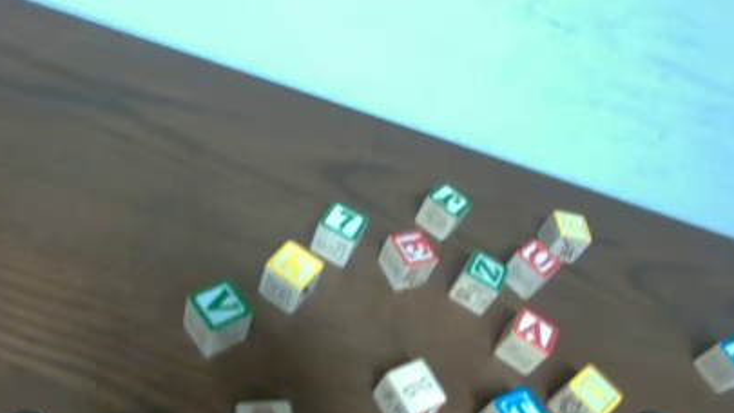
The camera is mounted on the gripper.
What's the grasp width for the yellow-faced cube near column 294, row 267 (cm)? 3 centimetres
